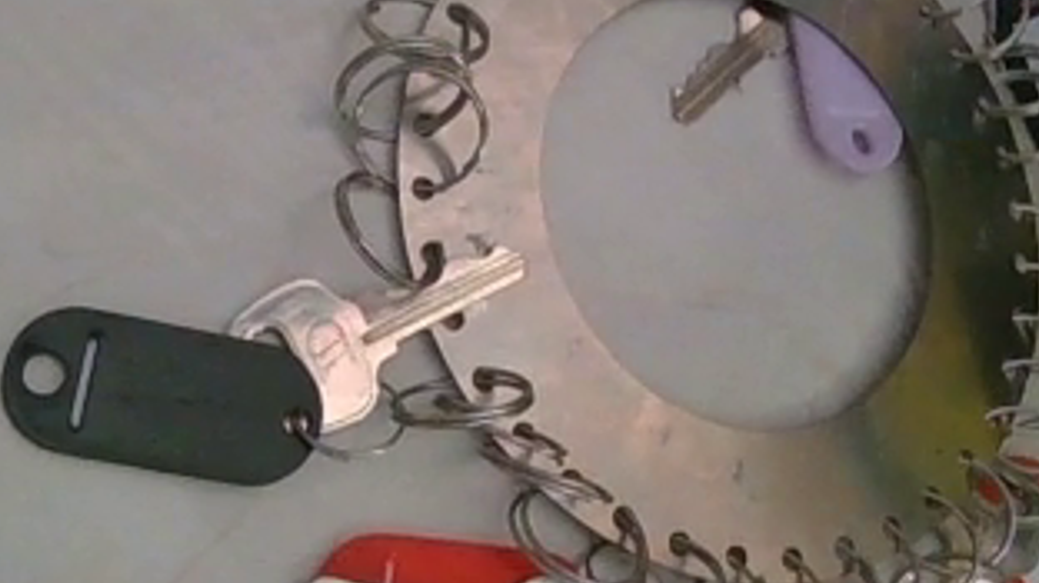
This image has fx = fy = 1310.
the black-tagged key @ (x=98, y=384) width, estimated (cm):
2.1
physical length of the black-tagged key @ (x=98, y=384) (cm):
4.8
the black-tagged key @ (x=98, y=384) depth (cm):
19.3
